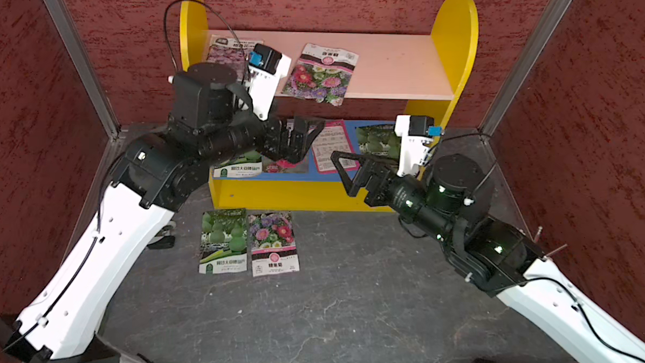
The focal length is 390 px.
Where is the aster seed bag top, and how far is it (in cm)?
(273, 250), 95.5 cm
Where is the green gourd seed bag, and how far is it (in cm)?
(223, 249), 96.5 cm
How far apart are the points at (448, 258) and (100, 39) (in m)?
0.987
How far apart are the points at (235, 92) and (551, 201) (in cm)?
86.5
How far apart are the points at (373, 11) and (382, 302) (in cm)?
69.4
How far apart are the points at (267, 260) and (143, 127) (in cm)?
60.7
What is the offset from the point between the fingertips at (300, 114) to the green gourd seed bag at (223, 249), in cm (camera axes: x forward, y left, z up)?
34.9, 17.4, -28.8
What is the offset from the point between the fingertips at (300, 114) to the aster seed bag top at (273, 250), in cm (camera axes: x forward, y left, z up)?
33.9, 5.0, -29.0
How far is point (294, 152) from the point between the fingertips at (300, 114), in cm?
10.2
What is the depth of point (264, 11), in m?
0.961
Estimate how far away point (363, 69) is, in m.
0.773
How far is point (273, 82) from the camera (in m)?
0.516
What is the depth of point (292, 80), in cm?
74.3
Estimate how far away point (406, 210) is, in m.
0.553
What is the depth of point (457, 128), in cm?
124.3
